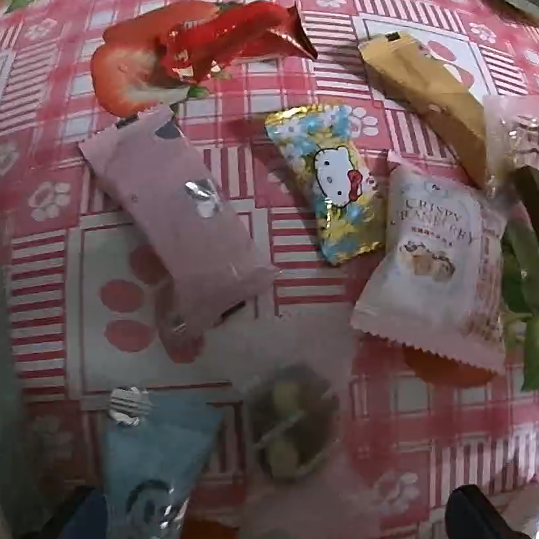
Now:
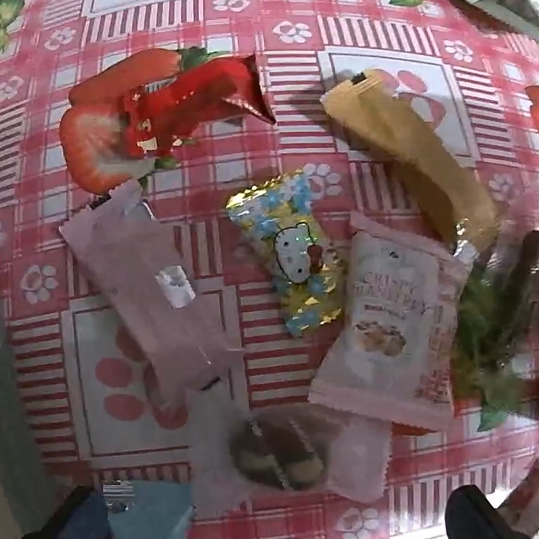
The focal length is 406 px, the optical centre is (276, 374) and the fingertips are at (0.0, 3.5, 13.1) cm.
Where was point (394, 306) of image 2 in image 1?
[442, 231]
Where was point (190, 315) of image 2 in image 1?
[219, 229]
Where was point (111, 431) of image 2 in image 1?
[109, 363]
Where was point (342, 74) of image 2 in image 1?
[376, 35]
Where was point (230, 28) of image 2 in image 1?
out of view
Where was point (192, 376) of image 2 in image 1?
[214, 296]
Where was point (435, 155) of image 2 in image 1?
[469, 106]
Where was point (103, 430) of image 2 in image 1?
[100, 362]
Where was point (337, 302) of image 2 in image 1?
[376, 234]
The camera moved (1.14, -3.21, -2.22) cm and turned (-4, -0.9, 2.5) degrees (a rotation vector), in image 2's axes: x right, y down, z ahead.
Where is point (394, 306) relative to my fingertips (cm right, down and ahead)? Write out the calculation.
In image 1: (442, 231)
Lens distortion: too large to triangulate
Depth by eye ≈ 15.3 cm
Right of the camera ≈ 4.6 cm
Down from the camera ≈ -2.7 cm
From the fingertips = (right, down, depth) − fingertips = (4.6, -2.7, 15.3) − (0.0, 3.5, 13.1) = (4.6, -6.2, 2.2) cm
Is that point where the fingertips would close? no
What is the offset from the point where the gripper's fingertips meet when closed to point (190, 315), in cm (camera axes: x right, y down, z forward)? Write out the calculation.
In image 1: (219, 229)
Lens distortion: small
Without the rotation = (219, 229) rotated by (4, 0.9, -2.5) degrees = (217, 199)
Disparity in y = 199 − 315 = -116 px
Pixels from centre = 199 − 374 = -175 px
Depth = (focal length × move down − pixels from centre × move ahead) ÷ disparity = (406 × (-3.21) − (-175) × (-2.22)) ÷ (-116) = (-1303.26 − 388.5) ÷ (-116) = -1691.76 ÷ (-116) = 14.6 cm
Right of the camera = (x − centre x) × depth ÷ focal length = (190 − 276) × 14.6 ÷ 406 = -3.1 cm
Down from the camera = (y − centre y) × depth ÷ focal length = (315 − 374) × 14.6 ÷ 406 = -2.1 cm
From the fingertips = (right, down, depth) − fingertips = (-3.1, -2.1, 14.6) − (0.0, 3.5, 13.1) = (-3.1, -5.6, 1.5) cm
Is that point where the fingertips would close? no
